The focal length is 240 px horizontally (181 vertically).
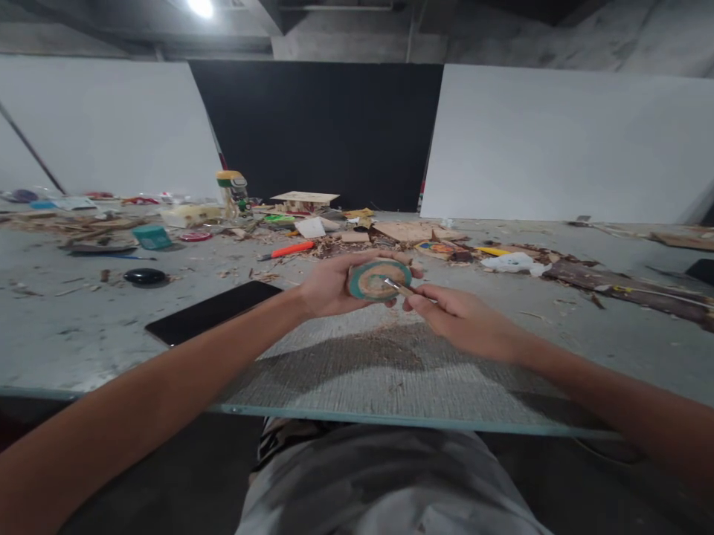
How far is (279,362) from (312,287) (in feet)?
0.407

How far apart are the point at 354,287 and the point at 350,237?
0.420 metres

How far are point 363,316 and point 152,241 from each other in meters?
0.571

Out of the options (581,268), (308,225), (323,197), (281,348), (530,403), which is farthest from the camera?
(323,197)

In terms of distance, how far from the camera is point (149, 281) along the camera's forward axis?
1.426ft

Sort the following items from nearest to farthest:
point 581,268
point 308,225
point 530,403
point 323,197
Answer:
point 530,403 → point 581,268 → point 308,225 → point 323,197

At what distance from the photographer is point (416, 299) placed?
236 mm

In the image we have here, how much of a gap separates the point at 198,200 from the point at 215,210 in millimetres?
447

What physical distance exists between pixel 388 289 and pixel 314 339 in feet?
0.426

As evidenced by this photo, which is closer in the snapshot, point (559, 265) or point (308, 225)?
point (559, 265)

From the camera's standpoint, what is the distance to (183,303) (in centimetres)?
37.8

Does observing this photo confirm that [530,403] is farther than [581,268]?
No

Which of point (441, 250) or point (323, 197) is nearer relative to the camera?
point (441, 250)

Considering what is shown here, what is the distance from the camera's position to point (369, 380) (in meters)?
0.245

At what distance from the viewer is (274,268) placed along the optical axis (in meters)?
0.495

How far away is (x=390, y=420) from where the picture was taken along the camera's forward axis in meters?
0.211

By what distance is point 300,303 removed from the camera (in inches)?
9.63

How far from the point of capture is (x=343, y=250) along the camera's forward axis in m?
0.591

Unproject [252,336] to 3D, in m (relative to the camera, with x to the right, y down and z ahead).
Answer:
(-0.099, 0.087, 0.232)

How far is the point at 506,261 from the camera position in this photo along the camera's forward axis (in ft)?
1.639

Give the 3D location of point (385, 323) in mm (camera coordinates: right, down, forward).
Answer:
(41, 104, 329)

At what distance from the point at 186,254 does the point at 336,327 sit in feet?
1.524

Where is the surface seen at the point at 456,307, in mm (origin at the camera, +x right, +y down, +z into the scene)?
(93, 50, 215)
